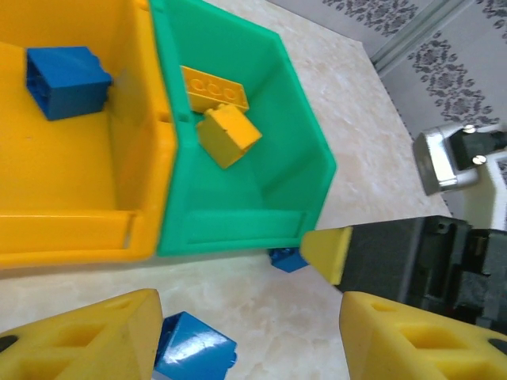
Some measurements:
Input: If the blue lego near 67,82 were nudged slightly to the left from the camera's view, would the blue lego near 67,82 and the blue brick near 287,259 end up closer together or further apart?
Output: further apart
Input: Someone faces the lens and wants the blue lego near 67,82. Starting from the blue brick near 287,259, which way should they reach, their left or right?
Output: right
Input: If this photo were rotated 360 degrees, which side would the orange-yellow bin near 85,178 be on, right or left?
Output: left
